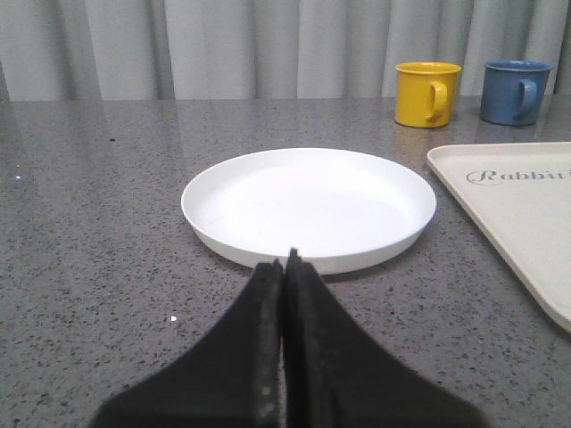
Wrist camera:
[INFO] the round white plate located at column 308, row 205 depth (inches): 13.9
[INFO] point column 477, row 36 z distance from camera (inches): 26.5
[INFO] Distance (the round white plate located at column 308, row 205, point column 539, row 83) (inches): 14.0
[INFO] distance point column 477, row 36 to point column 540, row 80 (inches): 7.4
